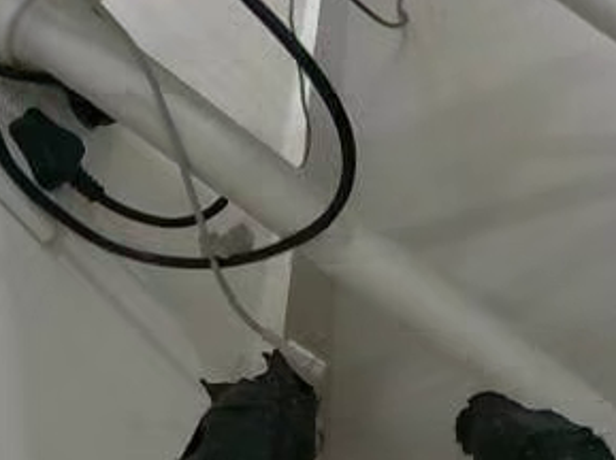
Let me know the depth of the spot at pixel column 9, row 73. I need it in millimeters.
457 mm.
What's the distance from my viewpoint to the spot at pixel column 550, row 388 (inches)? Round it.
18 in.
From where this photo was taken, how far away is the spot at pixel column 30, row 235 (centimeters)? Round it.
45 cm.
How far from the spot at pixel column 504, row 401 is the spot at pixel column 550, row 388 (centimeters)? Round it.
39 cm.
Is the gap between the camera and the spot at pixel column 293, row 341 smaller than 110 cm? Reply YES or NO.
YES.
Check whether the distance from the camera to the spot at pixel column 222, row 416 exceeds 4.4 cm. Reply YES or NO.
YES.
